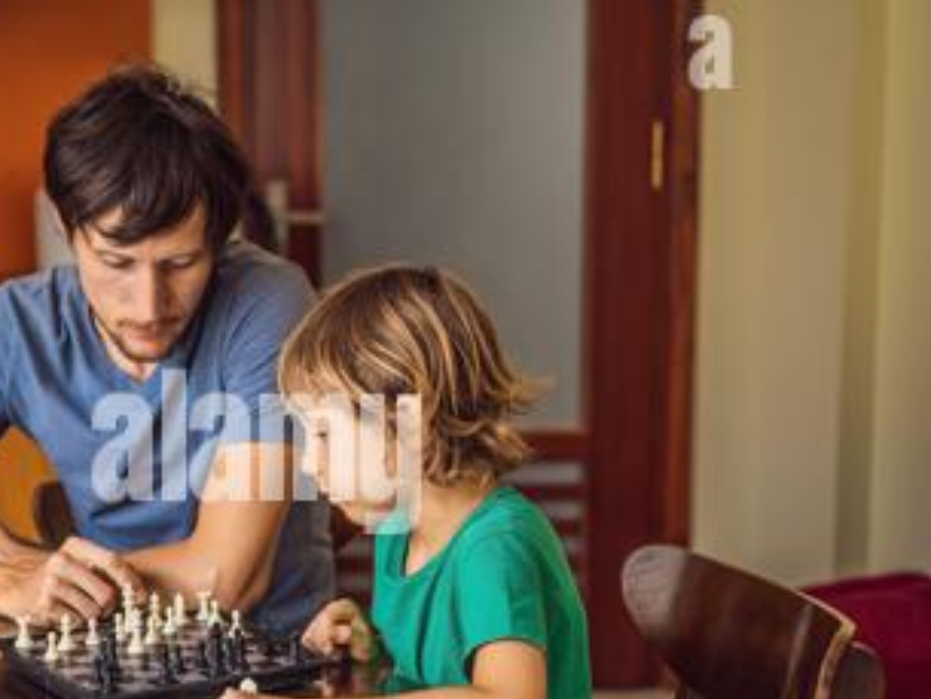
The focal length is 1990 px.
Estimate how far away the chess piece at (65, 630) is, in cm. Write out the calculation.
Edges: (65, 612), (66, 653)
Actual span ≈ 3.6 cm
Span in pixels = √((66 − 65)² + (653 − 612)²) = 41 px
Depth = focal length × actual span / span in pixels = 1990 × 3.6 / 41 = 174.7 cm
